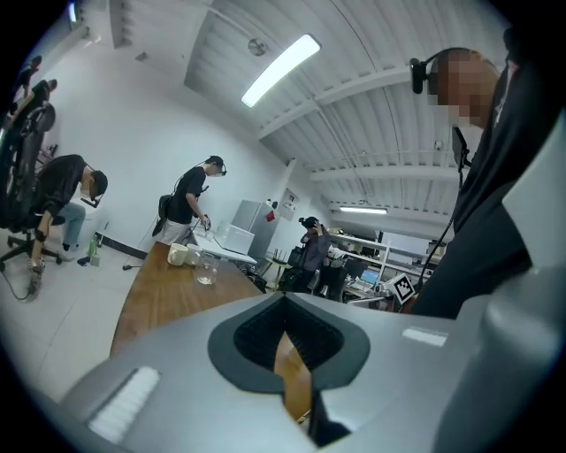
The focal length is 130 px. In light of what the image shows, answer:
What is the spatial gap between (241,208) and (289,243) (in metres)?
1.390

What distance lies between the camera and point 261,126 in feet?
7.212

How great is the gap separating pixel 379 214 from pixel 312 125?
10.040ft

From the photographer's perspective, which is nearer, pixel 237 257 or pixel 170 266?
pixel 170 266

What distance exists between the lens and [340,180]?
2944mm

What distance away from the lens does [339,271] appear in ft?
6.256

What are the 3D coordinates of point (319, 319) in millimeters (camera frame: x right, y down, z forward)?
(23, 59, 71)

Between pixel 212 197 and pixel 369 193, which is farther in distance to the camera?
pixel 369 193

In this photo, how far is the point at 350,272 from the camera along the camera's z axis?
103.09 inches

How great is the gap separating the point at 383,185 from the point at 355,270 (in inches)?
75.82

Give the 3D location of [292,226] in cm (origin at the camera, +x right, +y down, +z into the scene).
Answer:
(21.1, 4.2, 300.6)

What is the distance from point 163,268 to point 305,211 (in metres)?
3.030

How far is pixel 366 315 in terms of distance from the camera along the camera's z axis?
6.7cm

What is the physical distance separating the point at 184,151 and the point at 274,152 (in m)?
1.745

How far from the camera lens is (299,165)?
290.1cm

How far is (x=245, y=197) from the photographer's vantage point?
93.12 inches

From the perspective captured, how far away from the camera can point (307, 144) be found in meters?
2.310

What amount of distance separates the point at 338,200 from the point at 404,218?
6.418 ft

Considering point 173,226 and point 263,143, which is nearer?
point 173,226

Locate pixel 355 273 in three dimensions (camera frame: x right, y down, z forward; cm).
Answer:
(155.0, 103.8, 254.0)

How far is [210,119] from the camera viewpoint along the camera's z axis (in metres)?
1.710

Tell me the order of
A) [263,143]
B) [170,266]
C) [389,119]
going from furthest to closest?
[263,143], [389,119], [170,266]

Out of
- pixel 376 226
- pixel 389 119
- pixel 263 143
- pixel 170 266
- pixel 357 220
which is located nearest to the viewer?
pixel 170 266
